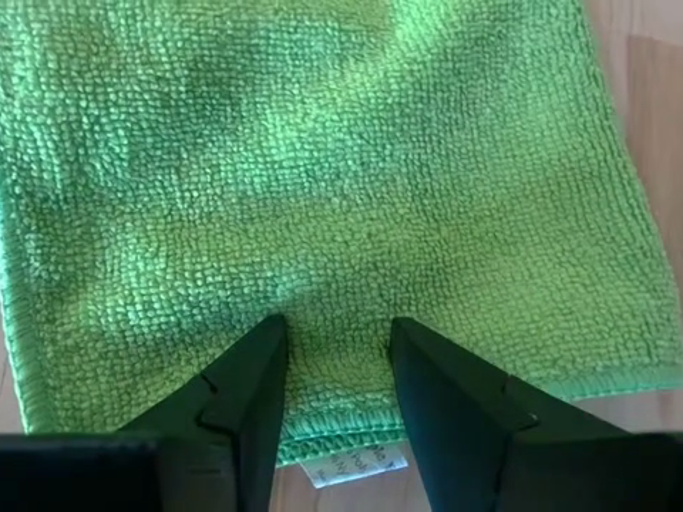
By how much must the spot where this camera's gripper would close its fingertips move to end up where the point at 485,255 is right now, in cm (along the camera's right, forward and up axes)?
(3.5, 0.8, 2.0)

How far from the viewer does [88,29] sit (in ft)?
0.329

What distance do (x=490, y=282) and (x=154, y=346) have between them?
8.0cm

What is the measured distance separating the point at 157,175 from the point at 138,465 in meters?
0.080

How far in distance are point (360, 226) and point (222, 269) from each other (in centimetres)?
3.4

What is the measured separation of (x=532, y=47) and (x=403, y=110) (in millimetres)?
44

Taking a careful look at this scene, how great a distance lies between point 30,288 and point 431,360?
8.1 centimetres

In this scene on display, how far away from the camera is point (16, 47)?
0.311ft

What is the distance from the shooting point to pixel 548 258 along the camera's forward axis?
12.1cm

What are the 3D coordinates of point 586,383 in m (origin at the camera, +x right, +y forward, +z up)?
(0.058, 0.114, -0.030)

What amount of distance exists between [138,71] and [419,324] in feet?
0.278

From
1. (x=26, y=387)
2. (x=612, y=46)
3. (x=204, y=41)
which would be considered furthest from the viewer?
(x=612, y=46)

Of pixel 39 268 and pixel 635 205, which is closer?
pixel 39 268

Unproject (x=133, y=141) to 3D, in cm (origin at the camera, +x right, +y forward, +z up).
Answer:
(-4.7, 10.0, 2.6)

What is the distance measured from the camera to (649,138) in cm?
13.1

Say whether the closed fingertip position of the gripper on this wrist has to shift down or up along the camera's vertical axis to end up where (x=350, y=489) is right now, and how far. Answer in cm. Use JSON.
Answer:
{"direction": "down", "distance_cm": 3.2}

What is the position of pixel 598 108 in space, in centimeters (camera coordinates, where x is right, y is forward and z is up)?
(6.8, 12.9, 3.9)

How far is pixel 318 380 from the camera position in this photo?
10.1 cm

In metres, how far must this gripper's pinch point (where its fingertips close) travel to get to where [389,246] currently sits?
0.025

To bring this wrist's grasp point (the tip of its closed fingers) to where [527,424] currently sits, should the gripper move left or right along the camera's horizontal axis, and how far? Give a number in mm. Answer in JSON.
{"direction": "right", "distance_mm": 23}

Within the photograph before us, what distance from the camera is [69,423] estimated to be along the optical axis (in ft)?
0.287

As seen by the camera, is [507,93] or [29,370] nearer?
[29,370]

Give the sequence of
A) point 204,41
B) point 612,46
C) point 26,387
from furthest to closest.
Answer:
1. point 612,46
2. point 204,41
3. point 26,387

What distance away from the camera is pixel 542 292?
11.8 cm

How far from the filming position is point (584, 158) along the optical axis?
0.416ft

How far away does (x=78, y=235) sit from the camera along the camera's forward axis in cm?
9.5

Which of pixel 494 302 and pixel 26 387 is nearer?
pixel 26 387
